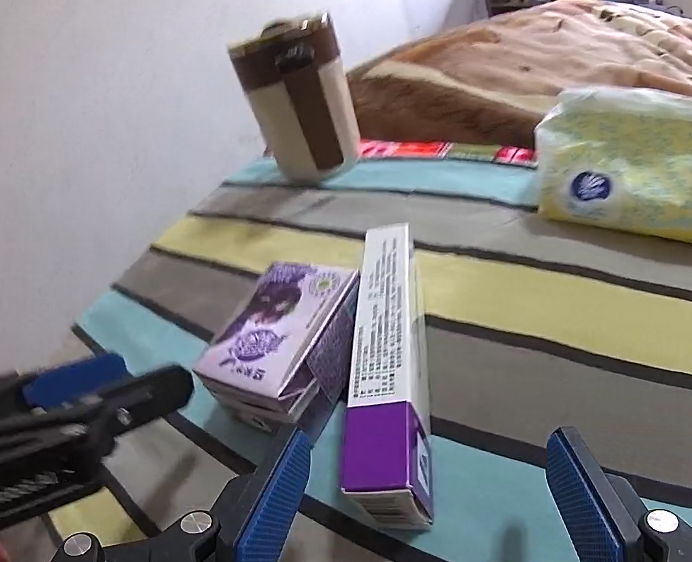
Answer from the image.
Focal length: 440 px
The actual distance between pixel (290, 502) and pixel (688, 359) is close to 16.2cm.
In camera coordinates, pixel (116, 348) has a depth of 27.4cm.
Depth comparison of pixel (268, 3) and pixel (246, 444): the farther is pixel (268, 3).
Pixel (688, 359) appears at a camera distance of 13.7cm.
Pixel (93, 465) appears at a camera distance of 9.9cm.
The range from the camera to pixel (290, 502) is 9.5cm.
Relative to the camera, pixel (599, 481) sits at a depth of 7.3cm.
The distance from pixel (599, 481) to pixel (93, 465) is 12.8cm.
